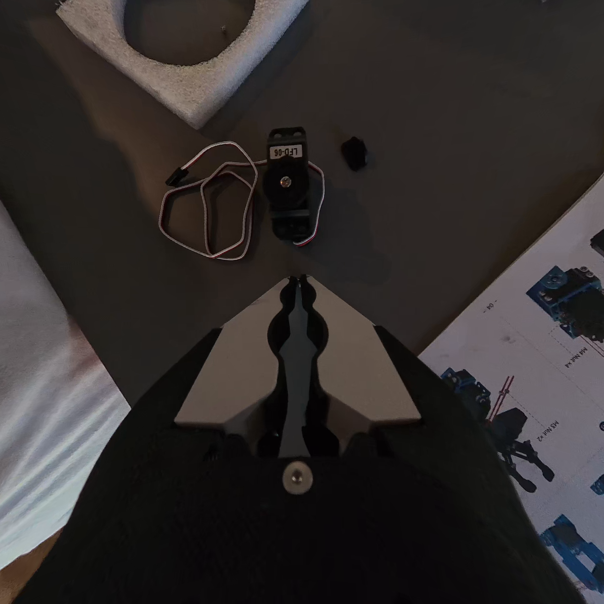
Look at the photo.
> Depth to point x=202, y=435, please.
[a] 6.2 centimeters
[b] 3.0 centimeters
a
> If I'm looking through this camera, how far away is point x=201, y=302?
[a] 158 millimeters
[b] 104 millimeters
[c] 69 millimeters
a
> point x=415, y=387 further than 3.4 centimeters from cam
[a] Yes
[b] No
a
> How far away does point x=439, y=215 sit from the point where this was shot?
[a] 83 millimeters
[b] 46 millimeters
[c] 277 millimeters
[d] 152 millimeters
d
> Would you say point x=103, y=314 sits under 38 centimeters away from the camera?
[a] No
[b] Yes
b
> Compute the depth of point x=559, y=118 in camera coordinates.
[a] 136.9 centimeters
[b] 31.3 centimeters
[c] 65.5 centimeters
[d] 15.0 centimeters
d
